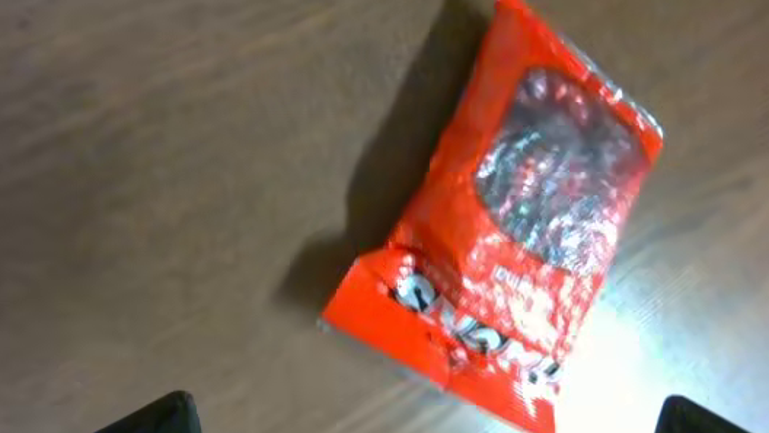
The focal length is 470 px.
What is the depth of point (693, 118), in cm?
27.4
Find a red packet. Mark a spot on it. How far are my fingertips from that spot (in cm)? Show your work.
Where the fingertips would meet: pixel (424, 419), depth ≈ 9.5 cm
Red packet: pixel (503, 226), depth ≈ 18.4 cm
Ahead = object depth - fingertip depth = 18.4 - 9.5 = 8.9 cm
Right of the fingertips ≈ 3.0 cm
Down from the fingertips ≈ -4.2 cm
Straight-line distance = sqrt(ahead^2 + right^2 + down^2) = sqrt(8.9^2 + 3.0^2 + (-4.2)^2) = 10.3 cm
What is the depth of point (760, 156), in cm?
29.8
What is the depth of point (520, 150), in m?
0.190
